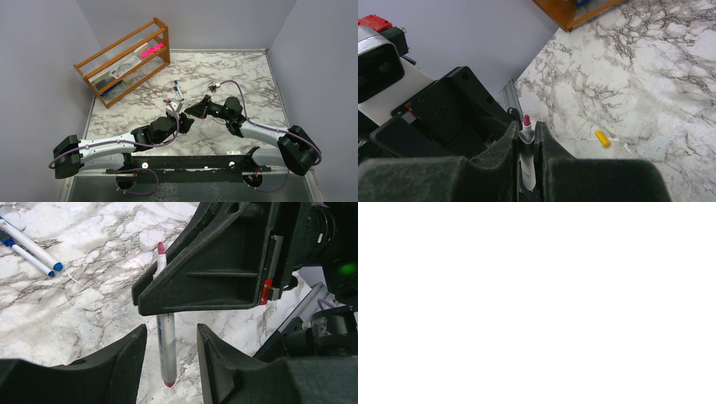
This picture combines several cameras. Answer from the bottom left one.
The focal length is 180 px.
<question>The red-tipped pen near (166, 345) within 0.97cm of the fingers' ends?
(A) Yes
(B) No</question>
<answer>(B) No</answer>
